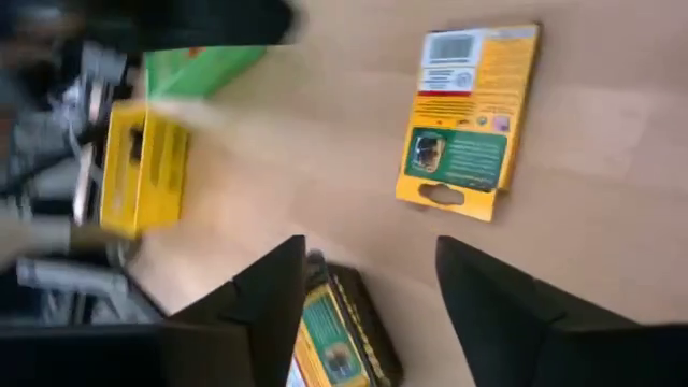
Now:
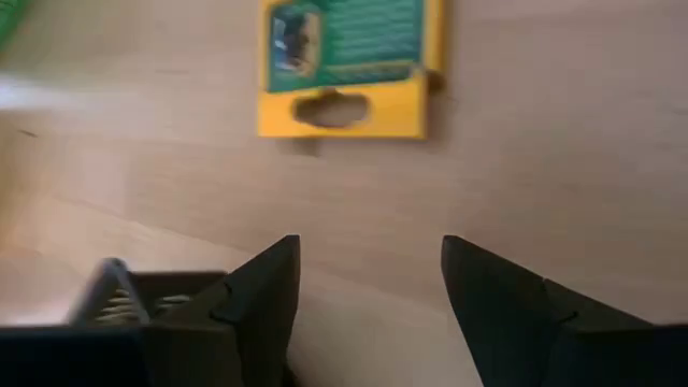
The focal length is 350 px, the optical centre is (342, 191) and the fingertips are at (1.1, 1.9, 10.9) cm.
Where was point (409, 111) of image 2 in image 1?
[485, 207]
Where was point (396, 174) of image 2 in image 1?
[470, 234]
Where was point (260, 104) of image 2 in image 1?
[399, 179]
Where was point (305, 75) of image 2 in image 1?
[430, 172]
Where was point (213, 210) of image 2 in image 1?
[352, 229]
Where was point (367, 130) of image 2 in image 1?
[459, 210]
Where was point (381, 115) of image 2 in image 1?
[468, 204]
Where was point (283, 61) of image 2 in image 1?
[418, 160]
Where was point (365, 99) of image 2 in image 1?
[461, 193]
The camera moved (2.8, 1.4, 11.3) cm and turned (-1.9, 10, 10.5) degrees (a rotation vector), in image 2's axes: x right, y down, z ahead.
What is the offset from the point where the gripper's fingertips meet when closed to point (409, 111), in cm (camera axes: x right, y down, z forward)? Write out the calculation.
In image 1: (485, 207)
Lens distortion: small
With the camera's turn undone = (485, 207) rotated by (1.9, -10, -10.5) degrees = (418, 175)
Disparity in y = 175 - 111 = 64 px
Pixels from centre = 175 - 191 = -16 px
Depth = (focal length * move down - pixels from centre * move ahead) / disparity = (350 * 1.4 - (-16) * 11.3) / 64 = (490 - (-180.8)) / 64 = 670.8 / 64 = 10.5 cm
Right of the camera = (x - centre x) * depth / focal length = (409 - 342) * 10.5 / 350 = 2.0 cm
Down from the camera = (y - centre y) * depth / focal length = (111 - 191) * 10.5 / 350 = -2.4 cm
From the fingertips = (right, down, depth) - fingertips = (2.0, -2.4, 10.5) - (1.1, 1.9, 10.9) = (0.9, -4.3, -0.4) cm
Between the fingers? no
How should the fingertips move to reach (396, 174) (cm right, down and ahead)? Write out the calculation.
In image 1: (470, 234)
Lens distortion: small
With the camera's turn undone = (470, 234) rotated by (1.9, -10, -10.5) degrees = (409, 203)
Disparity in y = 203 - 174 = 29 px
Pixels from centre = 203 - 191 = 12 px
Depth = (focal length * move down - pixels from centre * move ahead) / disparity = (350 * 1.4 - 12 * 11.3) / 29 = (490 - 135.6) / 29 = 354.4 / 29 = 12.2 cm
Right of the camera = (x - centre x) * depth / focal length = (396 - 342) * 12.2 / 350 = 1.9 cm
Down from the camera = (y - centre y) * depth / focal length = (174 - 191) * 12.2 / 350 = -0.6 cm
From the fingertips = (right, down, depth) - fingertips = (1.9, -0.6, 12.2) - (1.1, 1.9, 10.9) = (0.8, -2.5, 1.3) cm
Between the fingers? no
